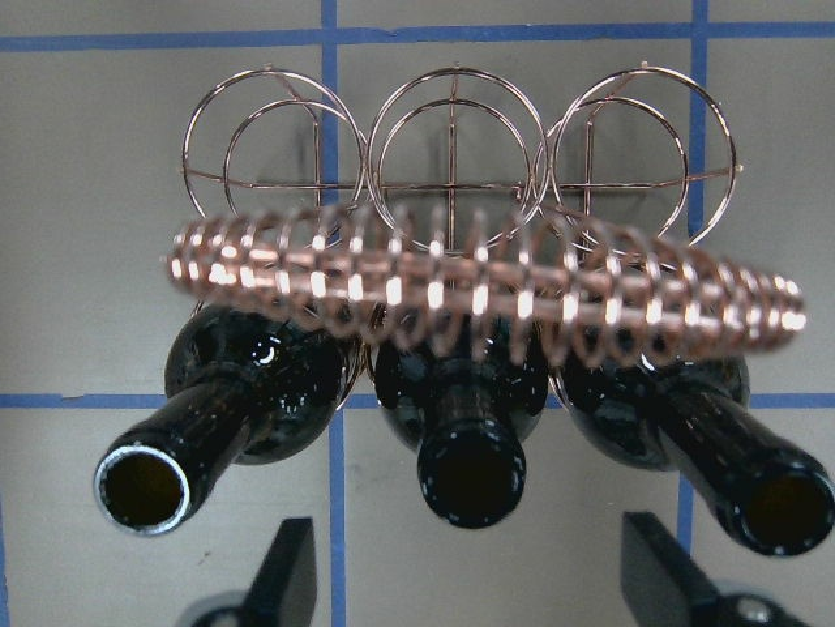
The alignment correction needed for the coil-wrapped handle at (483, 280) in the gripper frame is 0.6 cm to the right and 6.7 cm up.
The fingertips would draw even with the coil-wrapped handle at (483, 280) after a forward move of 1.9 cm.
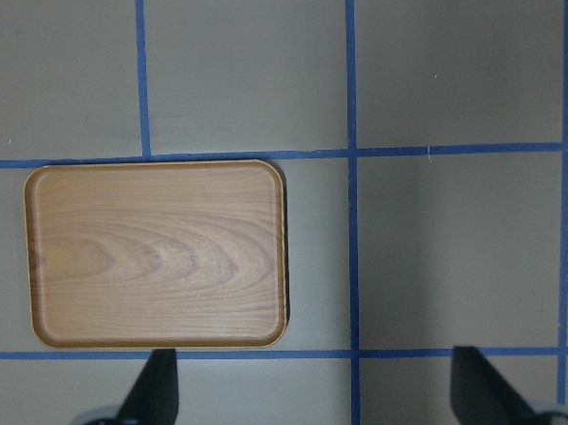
The fingertips would draw even with the tray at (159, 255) after a forward move of 37.4 cm.
